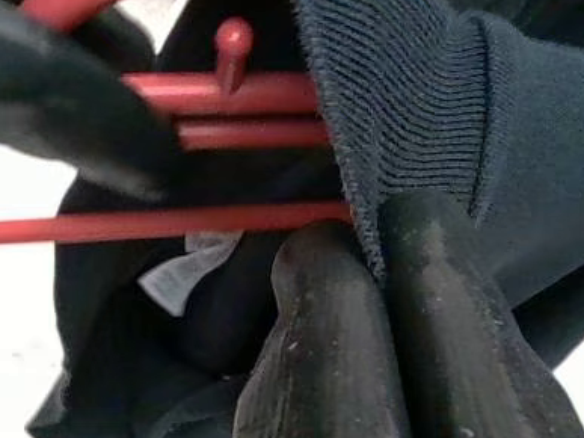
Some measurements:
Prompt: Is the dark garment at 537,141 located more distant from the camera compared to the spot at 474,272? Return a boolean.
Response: True

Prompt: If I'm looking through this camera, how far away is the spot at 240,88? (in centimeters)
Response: 12.9 cm

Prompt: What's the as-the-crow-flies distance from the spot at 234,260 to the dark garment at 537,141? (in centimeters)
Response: 8.3 cm

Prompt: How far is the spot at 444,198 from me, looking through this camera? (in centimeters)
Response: 9.4 cm

